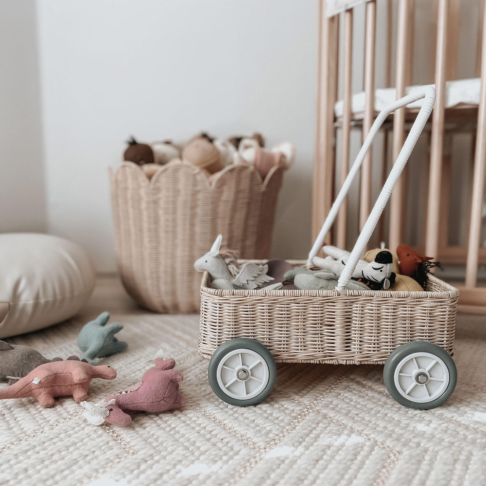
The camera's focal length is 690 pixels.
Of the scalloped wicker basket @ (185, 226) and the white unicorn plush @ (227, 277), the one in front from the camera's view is the white unicorn plush.
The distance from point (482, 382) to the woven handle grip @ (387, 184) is 1.4 feet.
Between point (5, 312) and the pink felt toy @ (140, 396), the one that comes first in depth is the pink felt toy @ (140, 396).
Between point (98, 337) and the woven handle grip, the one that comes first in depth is the woven handle grip.
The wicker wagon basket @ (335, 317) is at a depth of 3.8 feet.
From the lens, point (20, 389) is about 3.7 feet away.
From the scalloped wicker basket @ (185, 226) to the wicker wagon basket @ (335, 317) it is 1.8 feet.
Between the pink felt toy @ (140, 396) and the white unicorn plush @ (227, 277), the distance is 0.9 feet.
